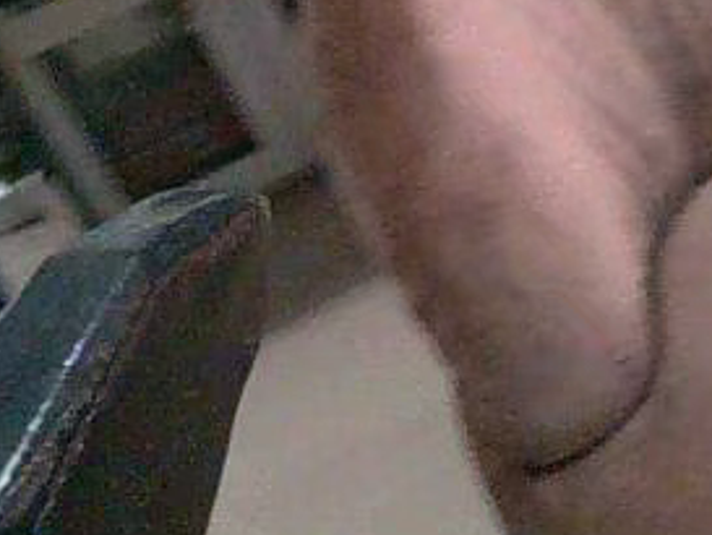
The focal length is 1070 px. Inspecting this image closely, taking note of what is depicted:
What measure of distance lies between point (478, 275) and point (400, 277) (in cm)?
4.9

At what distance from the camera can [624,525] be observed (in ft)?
2.143

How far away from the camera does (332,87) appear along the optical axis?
71.0 cm

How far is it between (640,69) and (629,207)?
0.123 meters

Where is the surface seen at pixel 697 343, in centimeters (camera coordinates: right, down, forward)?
(23.6, 5.4, 72.5)

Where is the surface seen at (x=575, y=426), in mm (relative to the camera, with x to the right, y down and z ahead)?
(138, 100, 678)

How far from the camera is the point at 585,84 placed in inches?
30.21

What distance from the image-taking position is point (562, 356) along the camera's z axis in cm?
65.9

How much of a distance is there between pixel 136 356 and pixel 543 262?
23.40 inches

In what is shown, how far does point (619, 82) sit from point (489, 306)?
25.4 centimetres

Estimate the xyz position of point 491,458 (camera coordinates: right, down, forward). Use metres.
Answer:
(0.092, 0.127, 0.732)

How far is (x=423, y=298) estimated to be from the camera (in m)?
0.657

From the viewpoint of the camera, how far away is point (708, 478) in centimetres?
63.7

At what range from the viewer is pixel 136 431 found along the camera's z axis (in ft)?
0.253

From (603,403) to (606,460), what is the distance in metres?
0.039

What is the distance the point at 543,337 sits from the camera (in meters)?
0.655

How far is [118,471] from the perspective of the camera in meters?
0.075
